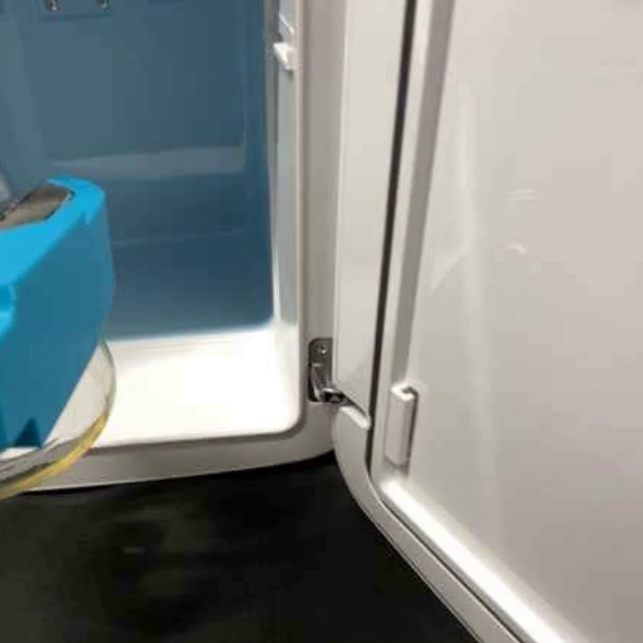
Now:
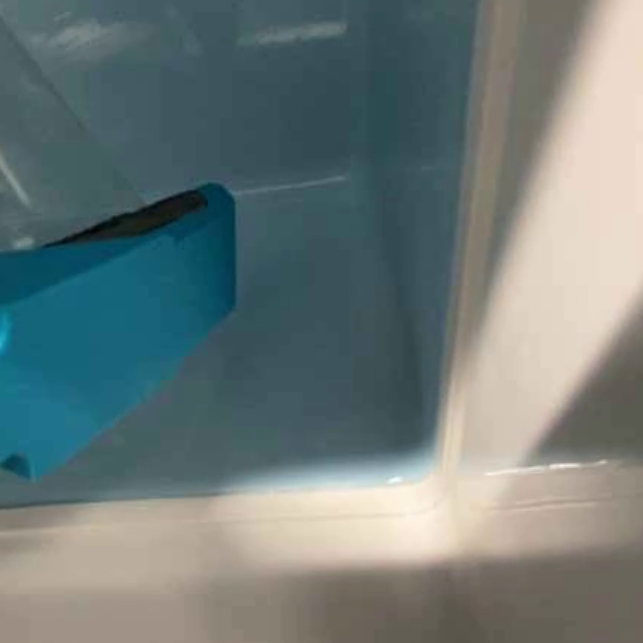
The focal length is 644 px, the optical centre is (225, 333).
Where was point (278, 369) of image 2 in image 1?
[208, 293]
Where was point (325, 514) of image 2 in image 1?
[227, 334]
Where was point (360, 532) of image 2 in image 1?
[241, 337]
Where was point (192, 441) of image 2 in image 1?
[169, 316]
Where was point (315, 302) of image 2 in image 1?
[225, 271]
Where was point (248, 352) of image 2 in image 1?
[194, 288]
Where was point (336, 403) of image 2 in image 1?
[233, 302]
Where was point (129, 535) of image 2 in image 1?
[143, 345]
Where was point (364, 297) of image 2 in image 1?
[247, 268]
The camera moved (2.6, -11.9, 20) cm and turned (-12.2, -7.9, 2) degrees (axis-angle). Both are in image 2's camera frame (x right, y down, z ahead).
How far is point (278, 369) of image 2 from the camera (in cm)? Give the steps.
Same point in image 1: (208, 293)
Lens distortion: small
Corrected for the turn = (208, 293) rotated by (12.2, 7.9, -2) degrees = (295, 150)
Disparity in y = 150 − 369 = -219 px
Pixels from centre = 150 − 333 = -183 px
Depth = (focal length × move down − pixels from centre × move ahead) / disparity = (644 × (-11.9) − (-183) × 20) / (-219) = (-7663.6 − (-3660)) / (-219) = -4003.6 / (-219) = 18.3 cm
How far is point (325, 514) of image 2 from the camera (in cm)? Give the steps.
Same point in image 1: (227, 334)
Lens distortion: small
Corrected for the turn = (227, 334) rotated by (12.2, 7.9, -2) degrees = (315, 192)
Disparity in y = 192 − 514 = -322 px
Pixels from centre = 192 − 333 = -141 px
Depth = (focal length × move down − pixels from centre × move ahead) / disparity = (644 × (-11.9) − (-141) × 20) / (-322) = (-7663.6 − (-2820)) / (-322) = -4843.6 / (-322) = 15.0 cm
